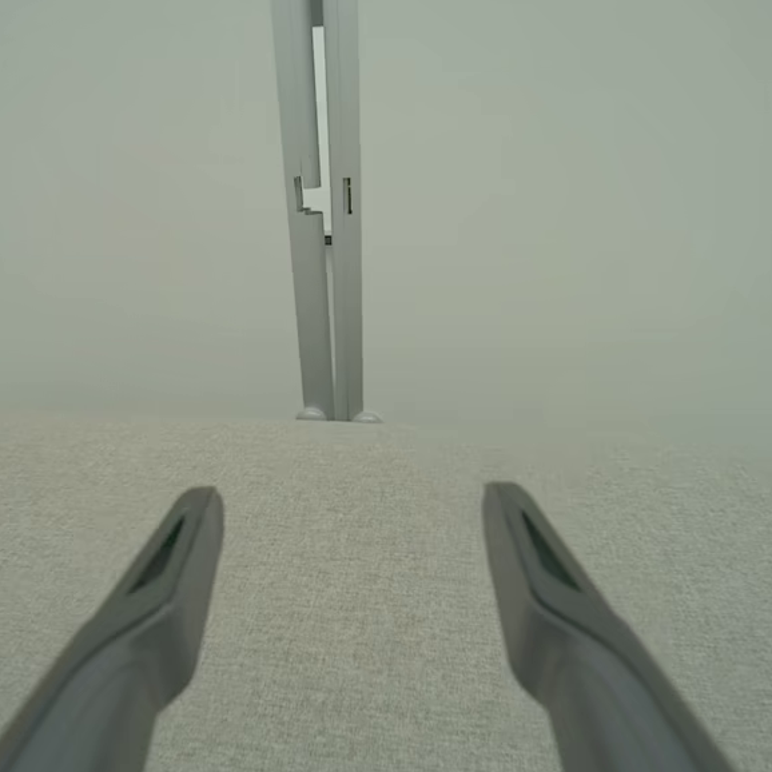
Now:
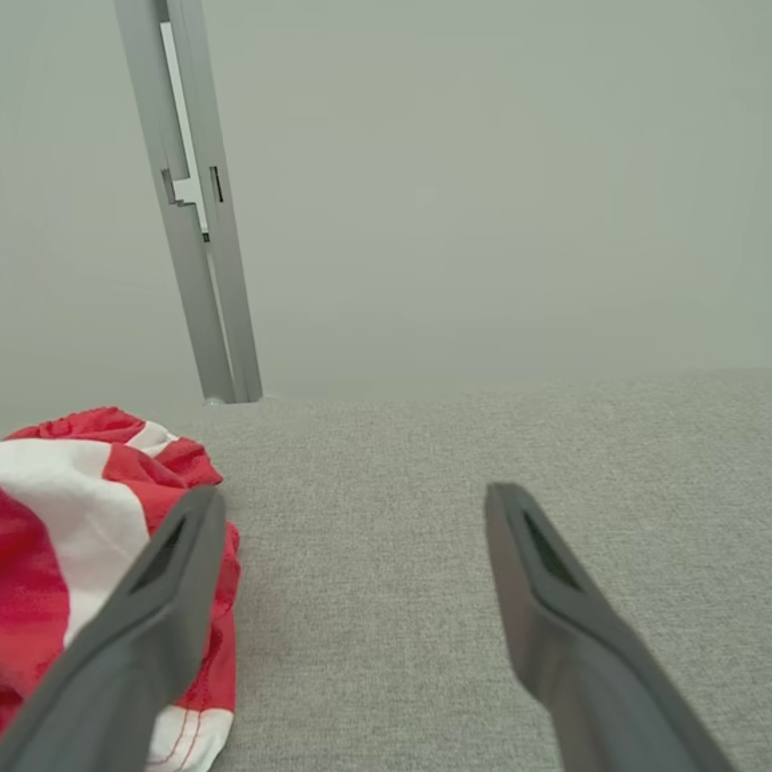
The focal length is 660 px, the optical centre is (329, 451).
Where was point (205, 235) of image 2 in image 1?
[327, 243]
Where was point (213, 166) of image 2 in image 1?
[346, 177]
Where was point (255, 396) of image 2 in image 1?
[354, 413]
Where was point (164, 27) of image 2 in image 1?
[316, 32]
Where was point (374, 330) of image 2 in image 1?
[488, 358]
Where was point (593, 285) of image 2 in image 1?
[731, 335]
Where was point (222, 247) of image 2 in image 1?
[344, 259]
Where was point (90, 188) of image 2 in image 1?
[220, 189]
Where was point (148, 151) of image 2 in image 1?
[284, 156]
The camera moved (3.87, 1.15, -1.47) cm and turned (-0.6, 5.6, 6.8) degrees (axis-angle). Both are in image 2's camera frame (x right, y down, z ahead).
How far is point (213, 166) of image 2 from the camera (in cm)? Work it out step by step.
Match in image 1: (346, 177)
Lens distortion: small
With the camera's turn undone = (346, 177) rotated by (0.6, -5.6, -6.8) degrees = (248, 171)
Shift in x = 248 - 213 = 35 px
Pixels from centre = 248 - 329 = -81 px
Depth = (focal length * move right - pixels from centre * move ahead) / shift = (660 * 3.87 - (-81) * (-1.47)) / 35 = (2554.2 - 119.07) / 35 = 2435.13 / 35 = 69.6 cm
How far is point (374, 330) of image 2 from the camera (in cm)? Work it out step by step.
Match in image 1: (488, 358)
Lens distortion: small
With the camera's turn undone = (488, 358) rotated by (0.6, -5.6, -6.8) degrees = (409, 339)
Shift in x = 409 - 374 = 35 px
Pixels from centre = 409 - 329 = 80 px
Depth = (focal length * move right - pixels from centre * move ahead) / shift = (660 * 3.87 - 80 * (-1.47)) / 35 = (2554.2 - (-117.6)) / 35 = 2671.8 / 35 = 76.3 cm
